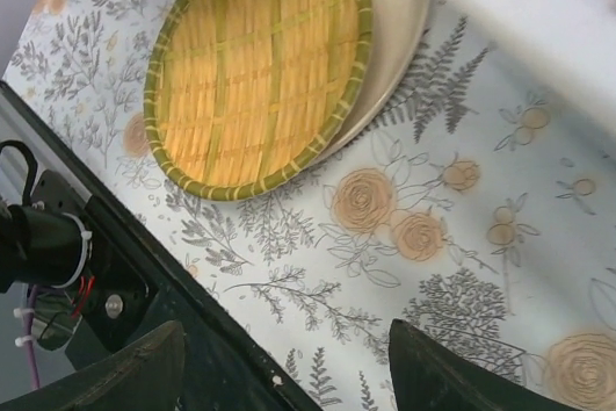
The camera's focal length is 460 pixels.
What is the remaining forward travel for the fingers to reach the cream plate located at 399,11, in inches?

approximately 8.1 in

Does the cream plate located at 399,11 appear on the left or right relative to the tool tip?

right

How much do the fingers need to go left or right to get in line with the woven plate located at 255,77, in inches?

0.9 in to the left

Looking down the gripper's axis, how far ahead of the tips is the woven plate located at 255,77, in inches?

approximately 8.4 in

